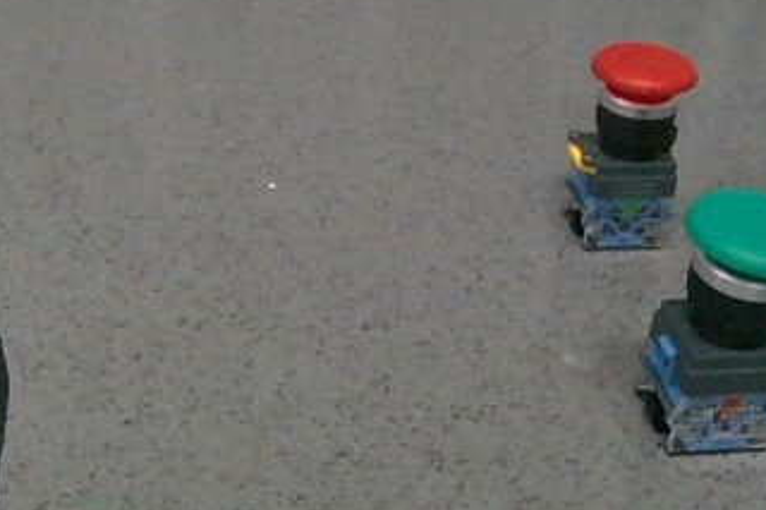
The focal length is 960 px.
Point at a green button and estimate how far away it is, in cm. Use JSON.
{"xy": [757, 233], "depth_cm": 26.0}
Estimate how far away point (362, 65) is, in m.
0.529
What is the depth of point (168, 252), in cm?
37.6
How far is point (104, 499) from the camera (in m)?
0.271
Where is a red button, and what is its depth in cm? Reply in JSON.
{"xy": [645, 75], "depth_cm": 34.6}
